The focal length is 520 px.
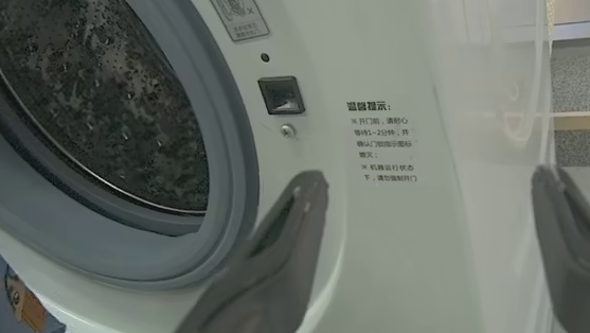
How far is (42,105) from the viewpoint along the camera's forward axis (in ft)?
1.867

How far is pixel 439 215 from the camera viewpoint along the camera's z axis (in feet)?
0.880

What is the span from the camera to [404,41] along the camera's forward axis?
0.223 metres

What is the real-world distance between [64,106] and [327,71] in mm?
394

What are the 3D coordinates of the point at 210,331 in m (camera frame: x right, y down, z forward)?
(-0.011, 0.022, 0.077)

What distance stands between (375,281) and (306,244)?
233mm

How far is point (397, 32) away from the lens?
222 millimetres

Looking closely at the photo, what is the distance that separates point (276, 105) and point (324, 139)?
32 mm

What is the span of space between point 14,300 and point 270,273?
0.950 feet

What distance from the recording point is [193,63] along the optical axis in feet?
1.002

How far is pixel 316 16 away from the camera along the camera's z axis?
0.775 feet

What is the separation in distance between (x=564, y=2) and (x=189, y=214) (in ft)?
3.114

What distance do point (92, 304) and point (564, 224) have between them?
0.516 m

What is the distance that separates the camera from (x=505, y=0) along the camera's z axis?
337 millimetres

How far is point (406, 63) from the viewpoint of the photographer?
0.228 metres

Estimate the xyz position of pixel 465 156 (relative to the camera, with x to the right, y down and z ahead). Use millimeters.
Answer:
(85, -4, 256)

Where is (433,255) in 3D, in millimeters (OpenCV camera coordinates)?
(75, 49, 284)

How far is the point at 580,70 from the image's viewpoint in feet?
3.160
